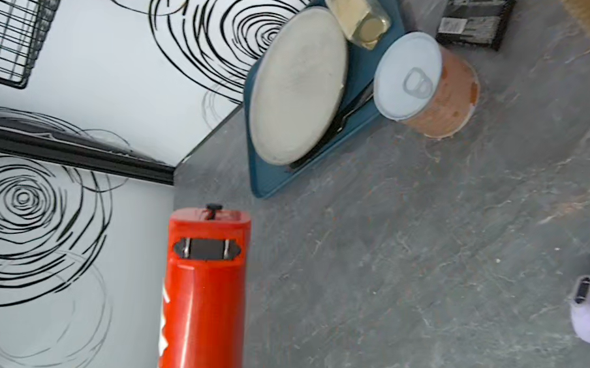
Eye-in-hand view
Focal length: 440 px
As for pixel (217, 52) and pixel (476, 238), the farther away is pixel (217, 52).
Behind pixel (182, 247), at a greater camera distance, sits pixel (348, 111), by 14.3 in.
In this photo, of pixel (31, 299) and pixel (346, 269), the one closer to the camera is pixel (346, 269).
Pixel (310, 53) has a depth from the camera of 22.8 in.
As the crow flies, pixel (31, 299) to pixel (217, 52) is 19.2 in.
